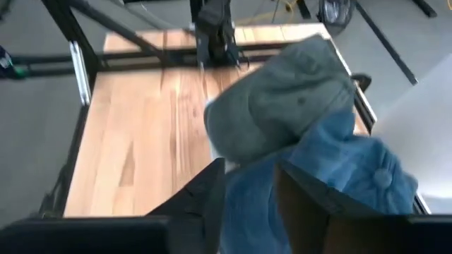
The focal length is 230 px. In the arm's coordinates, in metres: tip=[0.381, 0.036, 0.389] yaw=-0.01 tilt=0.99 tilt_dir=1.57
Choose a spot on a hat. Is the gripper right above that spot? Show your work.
Hat: at (259, 116)
Going straight down, the gripper lands at: (243, 242)
Offset right in the image ≈ 0.025 m
Offset up in the image ≈ 0.141 m
Image right, in the arm's axes = (cos(yaw), sin(yaw)) = (cos(-0.01), sin(-0.01)) = (1.000, -0.010)
Image up, in the arm's axes = (-sin(yaw), cos(yaw)) = (0.010, 1.000)
Move = offset right * image right + offset up * image up = 0.025 * (1.000, -0.010) + 0.141 * (0.010, 1.000) = (0.026, 0.141) m
Goal = tip + move = (0.381, 0.036) + (0.026, 0.141) = (0.407, 0.177) m
Length of the move = sqrt(0.026^2 + 0.141^2) = 0.143 m
Lined up (within 0.02 m)? 0.143 >= 0.02, so no
